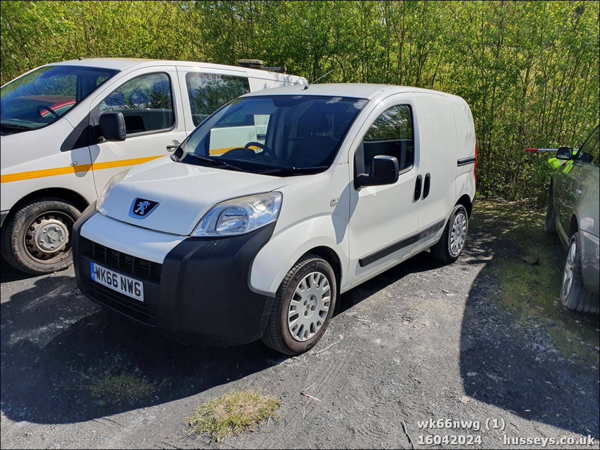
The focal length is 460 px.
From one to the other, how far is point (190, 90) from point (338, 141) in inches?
94.4

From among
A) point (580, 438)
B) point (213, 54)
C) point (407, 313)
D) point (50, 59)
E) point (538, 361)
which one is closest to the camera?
point (580, 438)

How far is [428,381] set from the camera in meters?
2.90

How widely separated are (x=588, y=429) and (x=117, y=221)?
2.91m

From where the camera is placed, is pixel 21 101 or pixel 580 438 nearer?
pixel 580 438

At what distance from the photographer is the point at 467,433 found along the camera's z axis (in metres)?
2.48

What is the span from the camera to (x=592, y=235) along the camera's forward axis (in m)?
2.95

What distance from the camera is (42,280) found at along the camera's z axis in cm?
359

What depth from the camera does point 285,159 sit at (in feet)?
11.0

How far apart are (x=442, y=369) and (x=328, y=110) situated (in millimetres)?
2036

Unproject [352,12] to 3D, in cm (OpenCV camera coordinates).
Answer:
(79, -323, 704)

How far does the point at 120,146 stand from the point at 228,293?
2431 millimetres

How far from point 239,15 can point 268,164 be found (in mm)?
5795

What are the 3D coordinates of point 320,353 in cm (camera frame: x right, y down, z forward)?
(14, 89, 320)

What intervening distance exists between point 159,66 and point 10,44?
190 cm

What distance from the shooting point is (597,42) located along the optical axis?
5.38m

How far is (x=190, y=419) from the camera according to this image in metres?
2.51

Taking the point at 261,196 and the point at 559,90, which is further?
the point at 559,90

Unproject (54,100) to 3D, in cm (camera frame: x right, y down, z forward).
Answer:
(-221, -112, 418)

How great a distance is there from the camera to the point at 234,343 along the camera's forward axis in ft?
9.20

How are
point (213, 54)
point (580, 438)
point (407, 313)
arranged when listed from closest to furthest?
1. point (580, 438)
2. point (407, 313)
3. point (213, 54)

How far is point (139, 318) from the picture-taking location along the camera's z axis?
2771 millimetres

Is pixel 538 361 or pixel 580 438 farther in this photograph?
pixel 538 361
